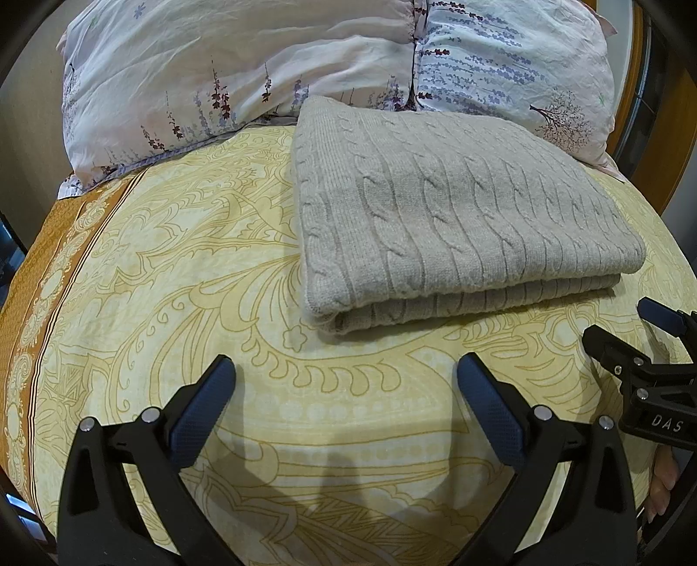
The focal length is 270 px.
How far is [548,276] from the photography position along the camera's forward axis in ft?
0.343

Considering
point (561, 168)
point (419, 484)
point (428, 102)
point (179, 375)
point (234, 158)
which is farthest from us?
point (428, 102)

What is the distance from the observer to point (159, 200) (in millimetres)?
193

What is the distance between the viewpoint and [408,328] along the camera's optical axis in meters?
0.118

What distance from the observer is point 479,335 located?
0.115 m

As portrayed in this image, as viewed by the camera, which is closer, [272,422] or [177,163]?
[272,422]

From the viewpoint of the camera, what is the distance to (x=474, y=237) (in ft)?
0.338

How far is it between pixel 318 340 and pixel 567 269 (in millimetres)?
129

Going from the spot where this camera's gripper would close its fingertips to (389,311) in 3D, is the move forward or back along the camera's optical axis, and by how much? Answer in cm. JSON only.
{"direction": "back", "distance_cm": 2.2}

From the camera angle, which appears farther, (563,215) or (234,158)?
(234,158)

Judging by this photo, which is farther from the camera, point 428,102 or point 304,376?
point 428,102

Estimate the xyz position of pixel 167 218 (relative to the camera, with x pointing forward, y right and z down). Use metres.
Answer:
(0.173, -0.144, -0.052)

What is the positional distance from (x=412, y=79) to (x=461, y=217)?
27.2 centimetres

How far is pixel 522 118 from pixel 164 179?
428 millimetres

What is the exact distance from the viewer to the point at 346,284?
0.305 ft

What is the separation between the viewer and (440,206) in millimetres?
111

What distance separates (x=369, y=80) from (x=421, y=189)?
0.219m

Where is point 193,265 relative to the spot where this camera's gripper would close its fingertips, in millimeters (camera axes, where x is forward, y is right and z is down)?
(7, -90, -45)

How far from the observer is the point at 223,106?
0.723ft

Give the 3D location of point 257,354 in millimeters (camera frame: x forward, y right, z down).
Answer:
(109, -39, 31)

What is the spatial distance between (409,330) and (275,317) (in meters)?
0.061

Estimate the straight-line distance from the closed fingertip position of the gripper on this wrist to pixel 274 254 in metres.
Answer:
0.066

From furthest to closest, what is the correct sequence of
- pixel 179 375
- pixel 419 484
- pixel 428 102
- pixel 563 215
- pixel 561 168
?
pixel 428 102 > pixel 561 168 > pixel 563 215 > pixel 179 375 > pixel 419 484

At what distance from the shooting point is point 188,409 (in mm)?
67

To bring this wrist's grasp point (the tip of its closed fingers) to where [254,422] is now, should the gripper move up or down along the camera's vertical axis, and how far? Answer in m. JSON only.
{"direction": "down", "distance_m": 0.020}

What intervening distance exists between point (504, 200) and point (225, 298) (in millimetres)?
152

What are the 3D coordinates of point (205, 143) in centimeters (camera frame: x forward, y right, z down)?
(25.5, -17.0, -16.8)
